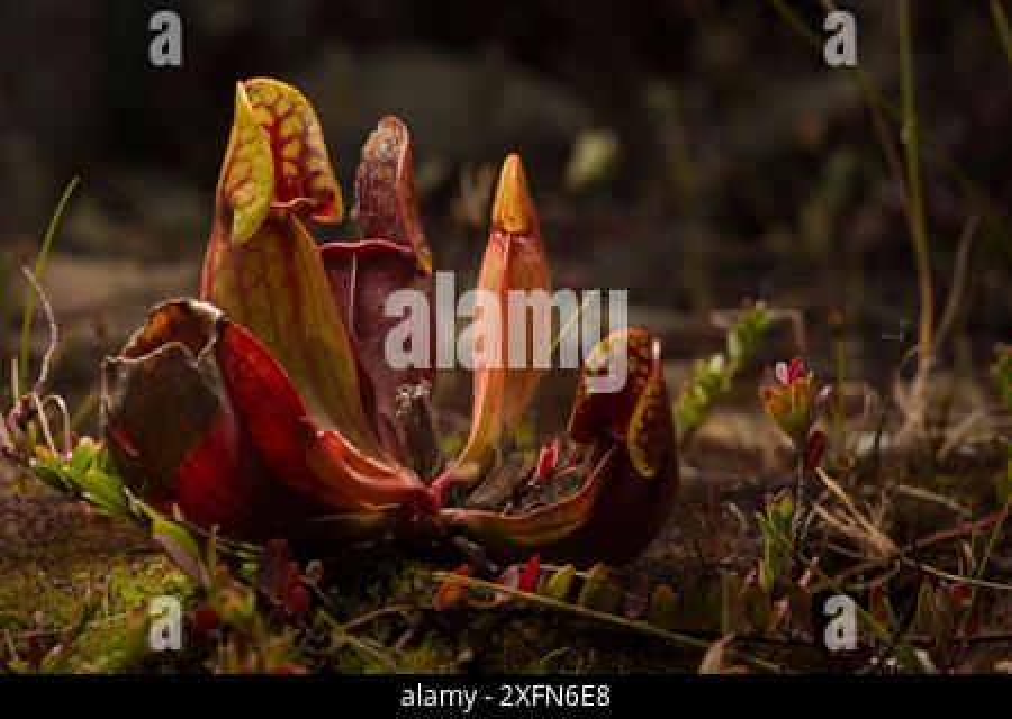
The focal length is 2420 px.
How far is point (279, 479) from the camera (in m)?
0.480
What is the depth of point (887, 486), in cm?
60.4
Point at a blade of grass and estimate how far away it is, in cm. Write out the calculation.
Location: (603, 621)
Opposite edges: (437, 571), (779, 666)
Size in the image = √((779 − 437)² + (666 − 571)²) = 355 px
Real size ≈ 7.0 cm
Depth = focal length × real size ÷ size in the image = 2420 × 7.0 ÷ 355 = 47.7 cm
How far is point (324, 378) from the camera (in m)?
0.513
